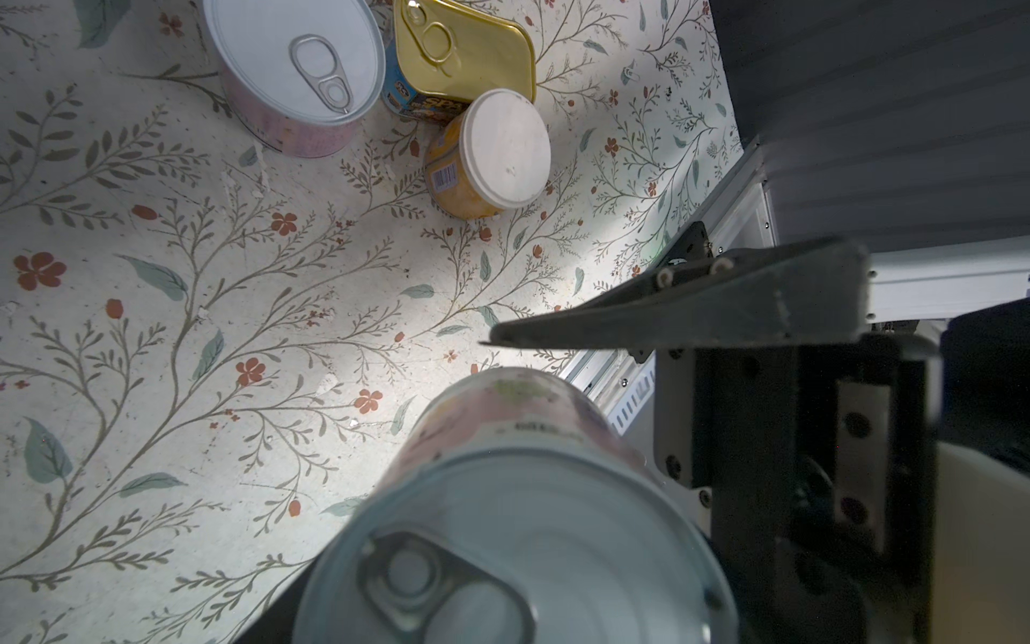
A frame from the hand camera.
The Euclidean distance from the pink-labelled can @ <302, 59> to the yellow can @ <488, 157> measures 10.1cm.
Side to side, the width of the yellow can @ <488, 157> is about 9.0cm.
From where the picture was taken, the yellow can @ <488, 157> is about 21.9cm away.
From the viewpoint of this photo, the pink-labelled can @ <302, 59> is 17.4cm away.
